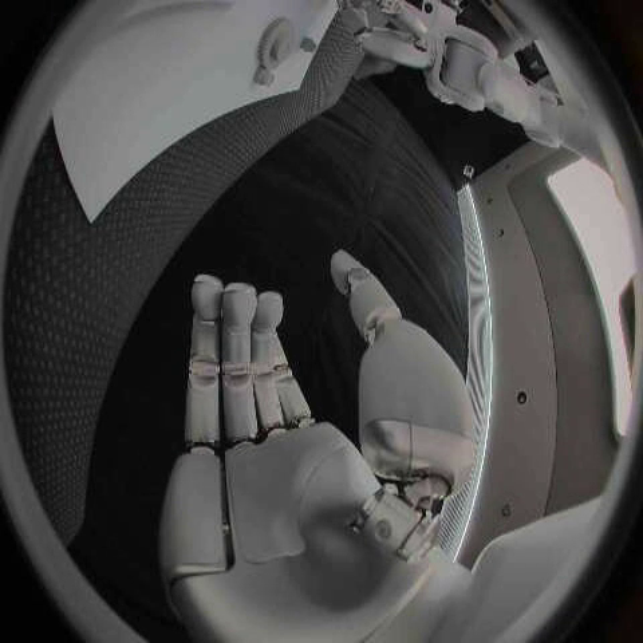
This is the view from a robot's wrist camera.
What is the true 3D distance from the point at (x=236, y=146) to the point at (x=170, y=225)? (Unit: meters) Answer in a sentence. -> The distance separating the point at (x=236, y=146) and the point at (x=170, y=225) is roughly 0.147 m.
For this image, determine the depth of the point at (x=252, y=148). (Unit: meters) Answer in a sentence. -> The point at (x=252, y=148) is at a depth of 0.275 m.
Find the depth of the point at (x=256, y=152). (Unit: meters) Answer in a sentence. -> The picture puts the point at (x=256, y=152) at a depth of 0.300 m.
